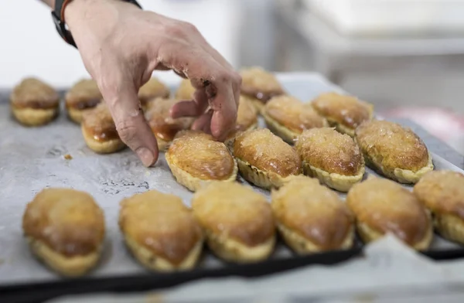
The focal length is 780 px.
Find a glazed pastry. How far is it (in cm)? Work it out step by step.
Position in the image: (65, 229)
Opposite edges: (42, 191), (88, 270)
Size in the image = sqrt((88 - 42)**2 + (270 - 191)**2) = 91 px
True size ~ 6.3 cm
Depth = focal length * true size / size in the image = 780 * 6.3 / 91 = 54.0 cm
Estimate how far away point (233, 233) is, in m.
0.539
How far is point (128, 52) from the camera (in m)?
0.645
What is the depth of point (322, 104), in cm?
77.2
